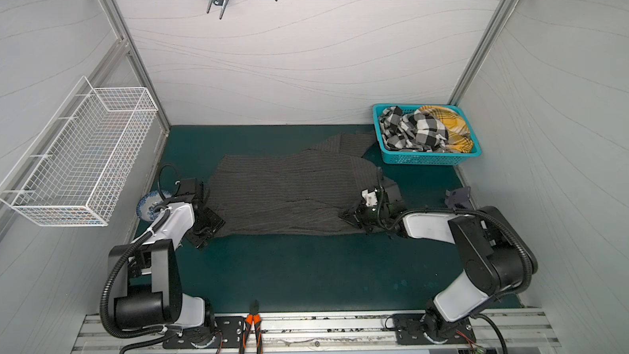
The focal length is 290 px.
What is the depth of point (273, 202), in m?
0.989
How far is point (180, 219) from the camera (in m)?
0.586
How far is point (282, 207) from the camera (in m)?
0.970
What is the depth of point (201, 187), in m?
0.788
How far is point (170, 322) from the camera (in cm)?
44.2
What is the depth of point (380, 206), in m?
0.776
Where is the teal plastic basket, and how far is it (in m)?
(393, 156), 1.057 m
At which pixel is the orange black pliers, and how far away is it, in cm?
(254, 318), 76.3 cm
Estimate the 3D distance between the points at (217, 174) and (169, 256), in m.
0.632
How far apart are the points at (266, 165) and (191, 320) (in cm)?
60.0
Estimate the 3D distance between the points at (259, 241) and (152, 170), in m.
0.553
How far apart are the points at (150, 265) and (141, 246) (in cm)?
3.6
